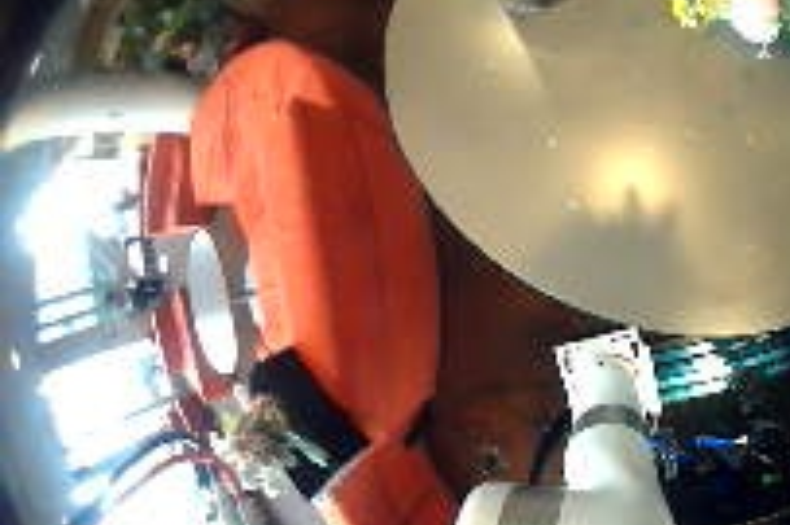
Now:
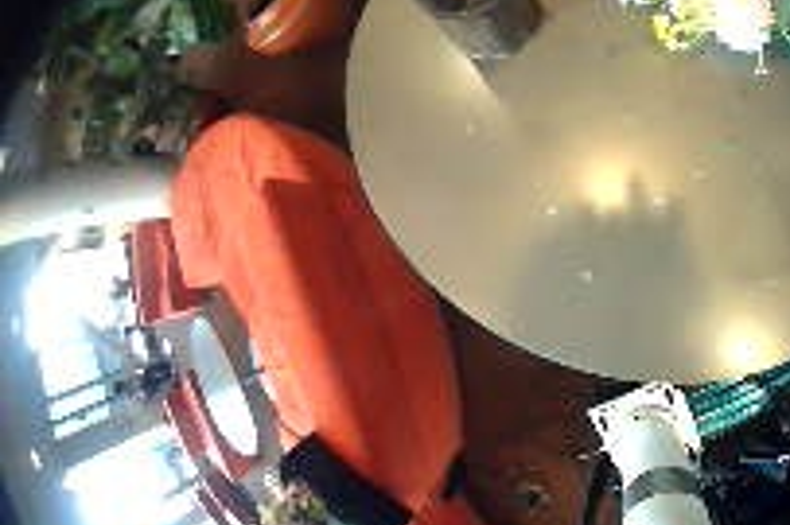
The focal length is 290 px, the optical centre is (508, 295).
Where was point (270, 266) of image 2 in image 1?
[283, 178]
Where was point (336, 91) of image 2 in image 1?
[377, 34]
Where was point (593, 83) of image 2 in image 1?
[609, 43]
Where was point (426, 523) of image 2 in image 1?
[382, 459]
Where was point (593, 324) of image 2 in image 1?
[571, 253]
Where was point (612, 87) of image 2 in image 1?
[626, 49]
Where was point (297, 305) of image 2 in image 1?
[302, 217]
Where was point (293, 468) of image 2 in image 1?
[264, 380]
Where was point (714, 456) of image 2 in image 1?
[671, 428]
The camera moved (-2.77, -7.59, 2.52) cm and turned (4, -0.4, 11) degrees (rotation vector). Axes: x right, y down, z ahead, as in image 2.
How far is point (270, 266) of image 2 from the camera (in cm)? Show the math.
Same point in image 1: (283, 178)
Lens distortion: too large to triangulate
Estimated depth ≈ 63.1 cm
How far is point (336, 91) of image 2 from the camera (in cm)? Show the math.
Same point in image 1: (377, 34)
Lens distortion: too large to triangulate
Estimated depth ≈ 113.0 cm
